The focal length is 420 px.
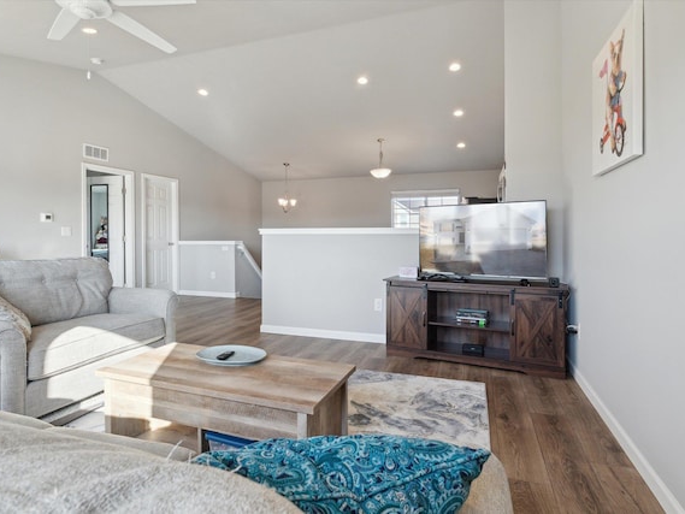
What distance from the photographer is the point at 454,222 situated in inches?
146

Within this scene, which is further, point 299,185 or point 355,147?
point 299,185

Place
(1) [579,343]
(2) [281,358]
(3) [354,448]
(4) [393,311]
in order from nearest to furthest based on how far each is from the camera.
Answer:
(3) [354,448] < (2) [281,358] < (1) [579,343] < (4) [393,311]

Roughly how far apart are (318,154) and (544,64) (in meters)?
5.54

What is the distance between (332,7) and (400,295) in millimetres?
3098

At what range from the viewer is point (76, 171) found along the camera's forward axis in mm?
5733

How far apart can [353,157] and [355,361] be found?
19.7ft

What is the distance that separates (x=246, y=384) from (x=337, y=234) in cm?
282

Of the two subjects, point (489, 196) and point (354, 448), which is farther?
point (489, 196)

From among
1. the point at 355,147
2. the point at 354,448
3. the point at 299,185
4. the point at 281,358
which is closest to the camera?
the point at 354,448

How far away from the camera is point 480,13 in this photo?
460cm

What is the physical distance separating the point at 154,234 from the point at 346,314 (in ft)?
14.8

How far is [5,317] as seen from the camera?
6.97ft

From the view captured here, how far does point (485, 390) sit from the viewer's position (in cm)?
291

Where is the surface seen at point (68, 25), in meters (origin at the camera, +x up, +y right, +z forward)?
(1.86, -2.21, 3.30)

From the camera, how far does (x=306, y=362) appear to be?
6.61ft

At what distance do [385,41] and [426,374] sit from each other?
13.1 feet

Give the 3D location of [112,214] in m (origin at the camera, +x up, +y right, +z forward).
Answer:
(0.69, -3.76, 6.72)

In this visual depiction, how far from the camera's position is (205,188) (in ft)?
27.8

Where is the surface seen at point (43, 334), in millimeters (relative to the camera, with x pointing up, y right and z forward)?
(-439, -1704, 2332)

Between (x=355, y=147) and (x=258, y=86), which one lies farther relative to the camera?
(x=355, y=147)

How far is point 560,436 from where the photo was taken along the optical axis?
7.40 feet

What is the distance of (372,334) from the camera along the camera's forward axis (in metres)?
4.27
